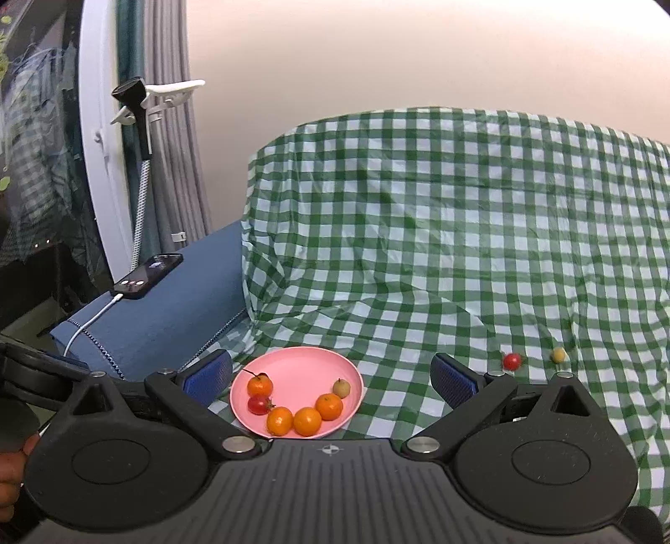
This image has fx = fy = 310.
1. distance from camera to the cloth at x=461, y=251?
~67.9 cm.
2. What's the distance from my viewpoint to the phone holder at x=143, y=96?
~64.5 cm.
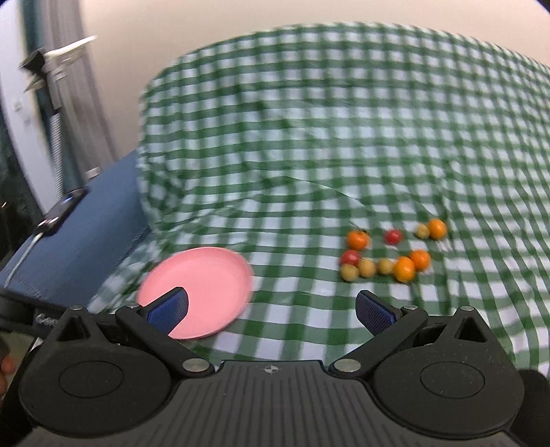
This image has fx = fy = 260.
3. distance from camera to the spot at pixel x=408, y=91?
~56.3 cm.
4. What's the distance from my viewpoint to the plate at x=206, y=285?
~41.8 cm.
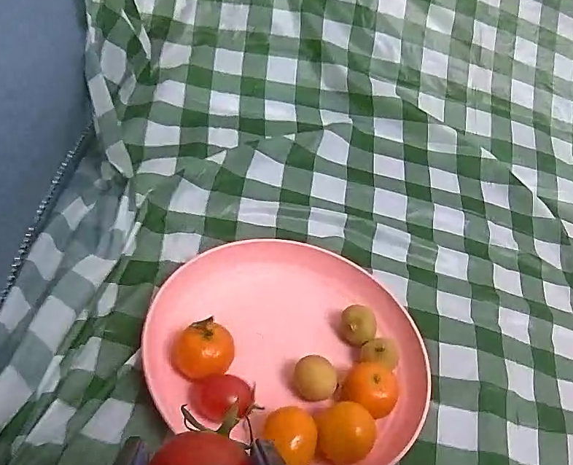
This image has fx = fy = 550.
5. distance from camera to the small red tomato at x=222, y=396?
~31.4 cm.
6. What's the distance from my viewpoint to the pink plate at x=275, y=285?
~40.6 cm.
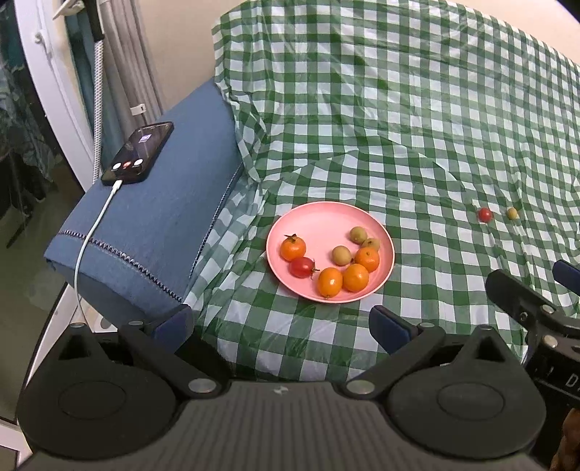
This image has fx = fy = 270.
7. distance from camera to the pink plate at x=319, y=221?
~46.0 cm.
8. What's the distance from my viewpoint to the green checked cloth at x=398, y=108?
~58.0 cm.
